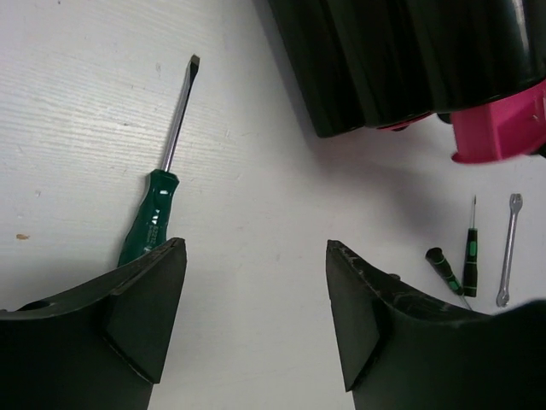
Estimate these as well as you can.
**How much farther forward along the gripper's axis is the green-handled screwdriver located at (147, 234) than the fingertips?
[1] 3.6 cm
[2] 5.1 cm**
[2]

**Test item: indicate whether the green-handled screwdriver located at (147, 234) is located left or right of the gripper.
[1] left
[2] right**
[1]

